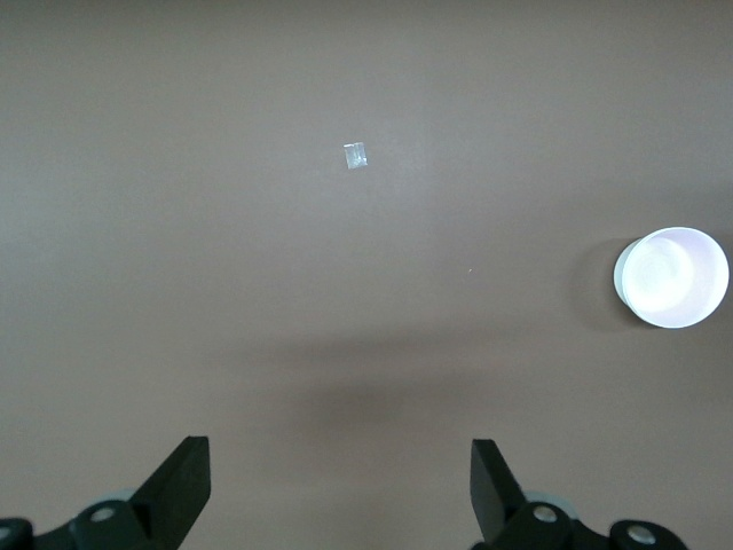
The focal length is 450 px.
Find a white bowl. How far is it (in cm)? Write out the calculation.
Position in the image: (670, 275)
Opposite edges: (635, 313), (710, 238)
Span in the image = √((710 − 635)² + (313 − 238)²) = 106 px
Physical span ≈ 12.0 cm
Depth = focal length × physical span / span in the image = 450 × 12.0 / 106 = 50.9 cm
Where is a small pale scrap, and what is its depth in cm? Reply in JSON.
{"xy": [355, 151], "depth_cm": 54.0}
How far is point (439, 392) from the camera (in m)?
0.573
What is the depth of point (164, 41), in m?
0.528
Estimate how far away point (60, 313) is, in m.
0.571
